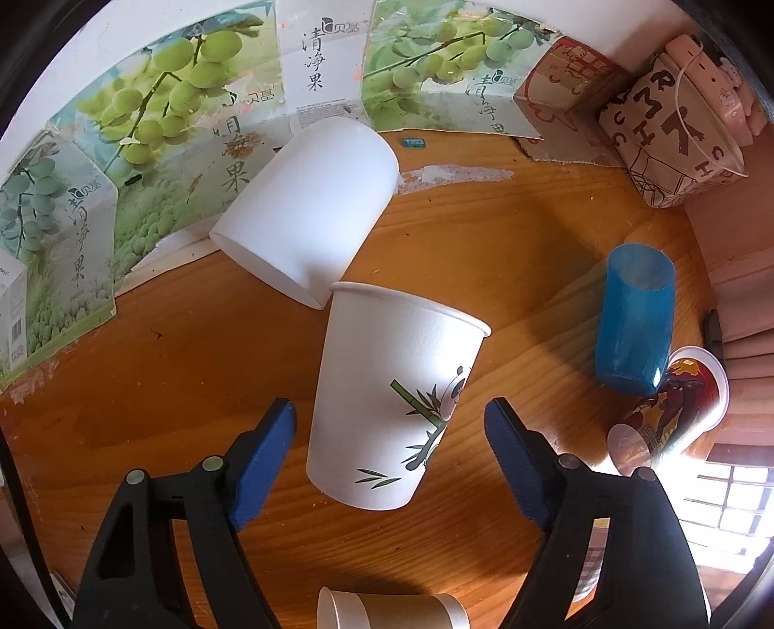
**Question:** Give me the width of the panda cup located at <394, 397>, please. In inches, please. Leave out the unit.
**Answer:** 2.1

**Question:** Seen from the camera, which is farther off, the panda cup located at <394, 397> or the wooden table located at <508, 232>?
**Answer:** wooden table

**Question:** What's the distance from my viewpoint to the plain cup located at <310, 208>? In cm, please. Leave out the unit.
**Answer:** 11.3

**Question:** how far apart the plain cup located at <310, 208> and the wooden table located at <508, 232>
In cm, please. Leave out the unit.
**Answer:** 13.9

